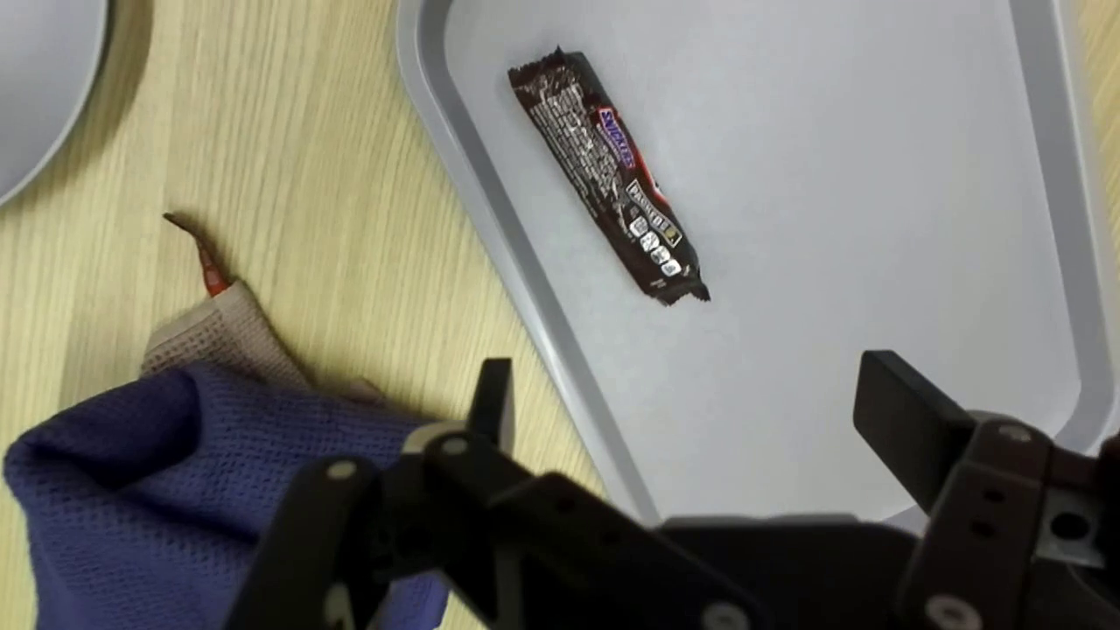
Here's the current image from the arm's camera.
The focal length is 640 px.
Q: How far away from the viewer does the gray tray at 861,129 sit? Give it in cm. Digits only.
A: 32.2
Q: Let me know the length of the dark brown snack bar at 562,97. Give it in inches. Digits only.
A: 5.0
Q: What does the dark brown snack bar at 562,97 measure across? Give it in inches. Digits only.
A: 1.4
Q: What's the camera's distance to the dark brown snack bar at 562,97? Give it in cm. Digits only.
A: 28.1
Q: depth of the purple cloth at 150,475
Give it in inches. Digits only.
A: 10.9
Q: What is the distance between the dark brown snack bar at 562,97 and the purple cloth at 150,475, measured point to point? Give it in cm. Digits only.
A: 24.2
